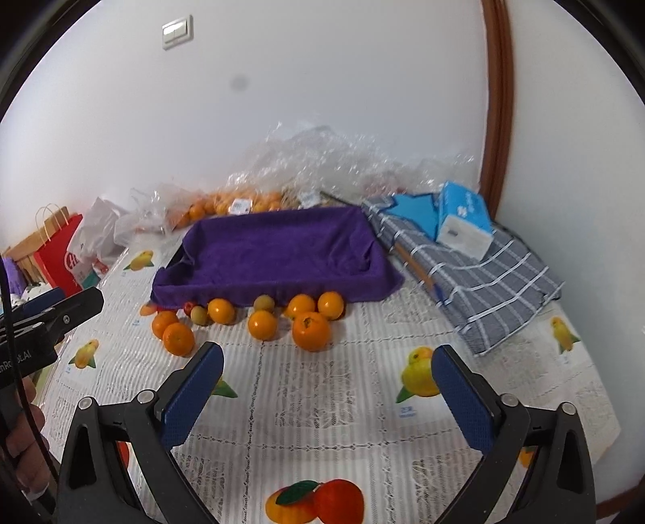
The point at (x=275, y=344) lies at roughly 11 in from the camera.
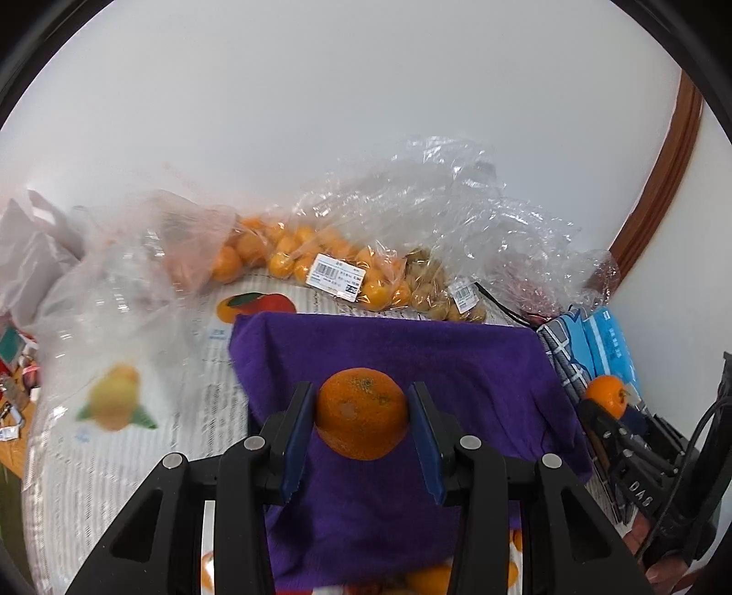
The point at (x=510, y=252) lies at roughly 15 in from the camera.
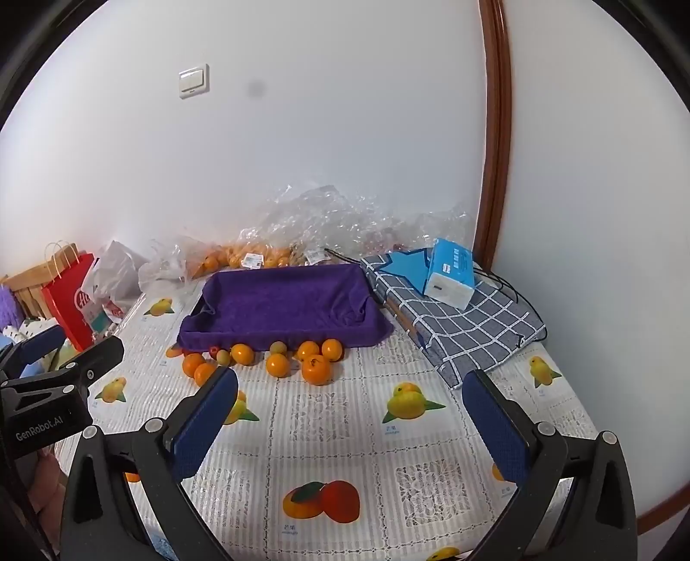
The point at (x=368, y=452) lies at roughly 11 in from the camera.
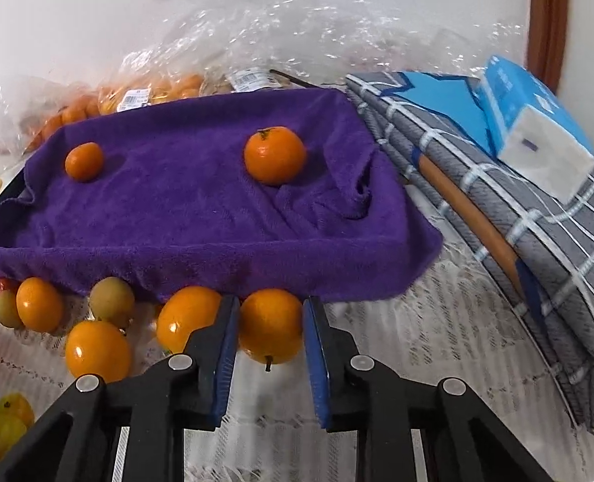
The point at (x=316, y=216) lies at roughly 7 in from the camera.
